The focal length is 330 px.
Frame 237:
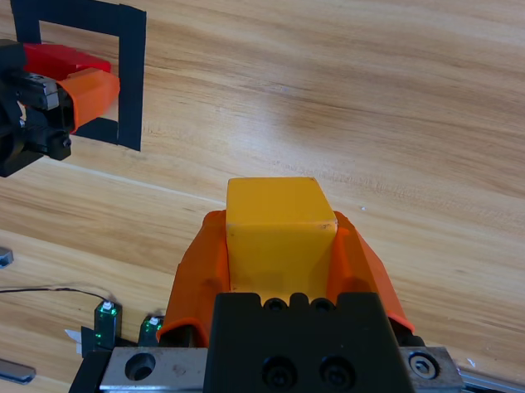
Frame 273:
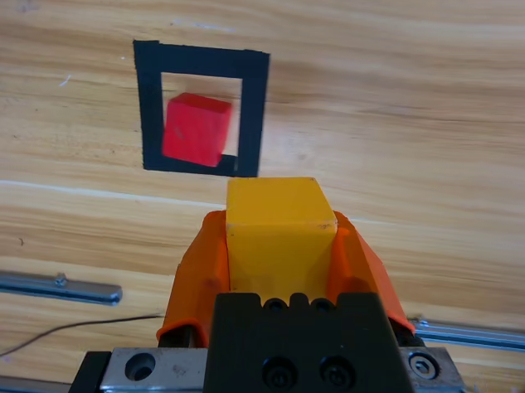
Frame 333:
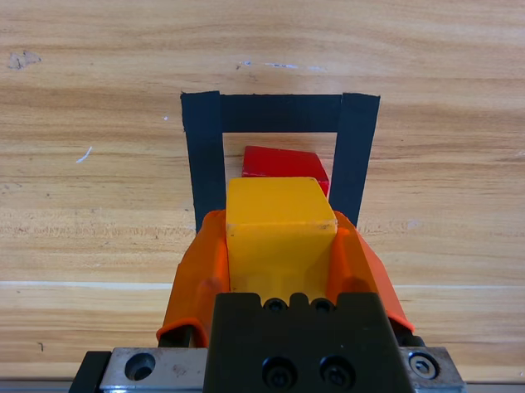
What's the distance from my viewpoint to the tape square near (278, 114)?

17.2 cm.

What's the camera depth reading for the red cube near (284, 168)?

16.3 cm.

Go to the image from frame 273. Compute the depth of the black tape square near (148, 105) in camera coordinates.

26.2 cm.

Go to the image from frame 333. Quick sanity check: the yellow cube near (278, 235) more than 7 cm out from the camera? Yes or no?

Yes.

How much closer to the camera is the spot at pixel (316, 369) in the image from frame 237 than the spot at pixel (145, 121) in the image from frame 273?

20.5 cm.

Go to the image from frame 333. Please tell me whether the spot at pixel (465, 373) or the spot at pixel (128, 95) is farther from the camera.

The spot at pixel (465, 373).

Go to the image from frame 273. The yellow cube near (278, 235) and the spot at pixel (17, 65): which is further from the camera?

The spot at pixel (17, 65).

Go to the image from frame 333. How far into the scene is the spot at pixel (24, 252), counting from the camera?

21.5 cm.

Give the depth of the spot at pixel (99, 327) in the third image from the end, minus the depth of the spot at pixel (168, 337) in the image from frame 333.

25.5 cm.

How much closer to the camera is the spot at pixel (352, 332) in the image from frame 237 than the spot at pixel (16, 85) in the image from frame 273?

19.1 cm.

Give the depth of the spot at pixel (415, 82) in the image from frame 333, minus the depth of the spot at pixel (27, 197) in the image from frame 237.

-14.0 cm.

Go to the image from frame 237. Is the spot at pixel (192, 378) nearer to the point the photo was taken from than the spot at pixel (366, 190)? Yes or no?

Yes.

